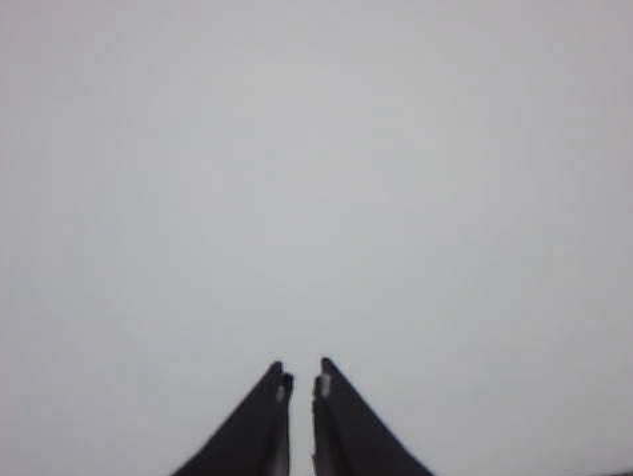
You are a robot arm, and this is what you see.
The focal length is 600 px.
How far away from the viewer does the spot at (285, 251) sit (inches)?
Close to 29 in.
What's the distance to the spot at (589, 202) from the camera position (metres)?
That's 0.75 m.
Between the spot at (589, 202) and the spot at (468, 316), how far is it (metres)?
0.20 m or so.
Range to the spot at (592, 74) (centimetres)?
Roughly 73 cm.
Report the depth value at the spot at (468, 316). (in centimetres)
77 cm or so.
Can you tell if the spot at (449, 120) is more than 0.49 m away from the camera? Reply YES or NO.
YES
